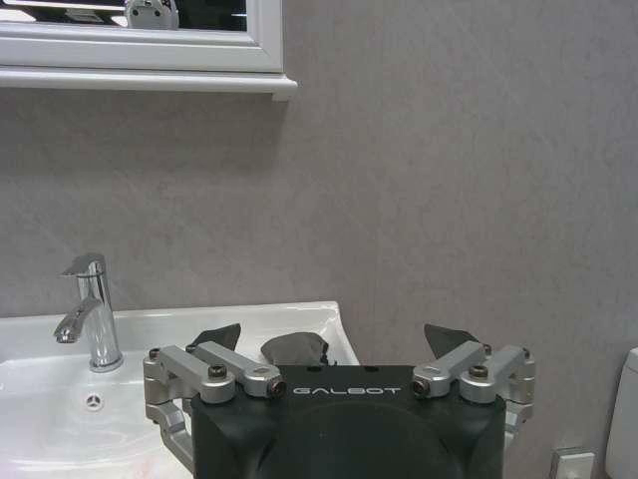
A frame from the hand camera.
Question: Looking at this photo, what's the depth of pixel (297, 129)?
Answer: 0.671 metres

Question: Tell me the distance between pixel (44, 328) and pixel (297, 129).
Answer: 0.547 metres

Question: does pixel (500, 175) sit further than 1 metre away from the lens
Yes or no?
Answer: no

